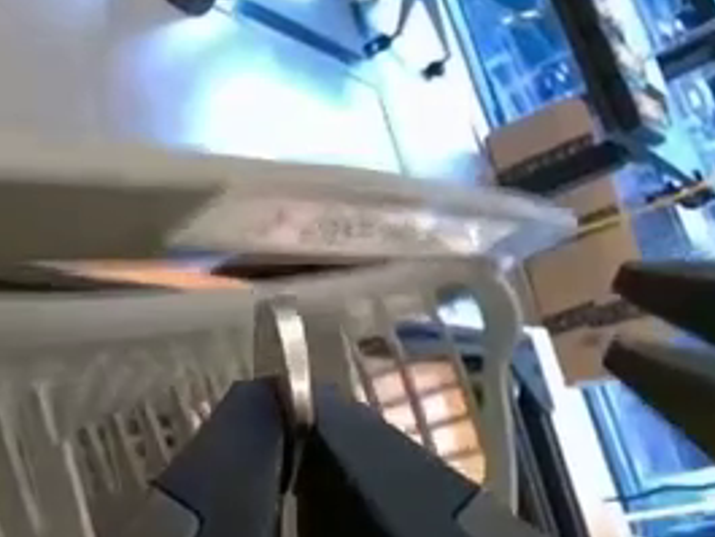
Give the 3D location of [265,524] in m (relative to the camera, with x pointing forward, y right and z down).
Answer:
(0.069, -0.007, 0.020)

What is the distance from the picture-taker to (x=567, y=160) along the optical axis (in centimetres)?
212.1

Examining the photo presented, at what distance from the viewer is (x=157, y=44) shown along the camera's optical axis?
1989 millimetres

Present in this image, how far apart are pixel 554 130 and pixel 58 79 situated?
6.450 feet

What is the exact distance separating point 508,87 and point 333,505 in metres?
3.43

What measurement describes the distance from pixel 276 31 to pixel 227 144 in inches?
23.00

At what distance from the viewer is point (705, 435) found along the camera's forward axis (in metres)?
0.27

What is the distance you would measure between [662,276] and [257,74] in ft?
7.02

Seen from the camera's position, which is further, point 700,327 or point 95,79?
point 95,79

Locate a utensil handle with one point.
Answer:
(276, 349)

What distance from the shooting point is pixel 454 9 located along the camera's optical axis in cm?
340.5

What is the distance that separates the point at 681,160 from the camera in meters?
2.04

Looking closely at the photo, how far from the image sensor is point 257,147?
2199 mm

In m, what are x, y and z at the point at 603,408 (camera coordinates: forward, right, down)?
(3.193, 0.804, 0.477)

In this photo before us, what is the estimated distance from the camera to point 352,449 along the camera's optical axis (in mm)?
84

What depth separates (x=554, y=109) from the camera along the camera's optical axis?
317.5 centimetres
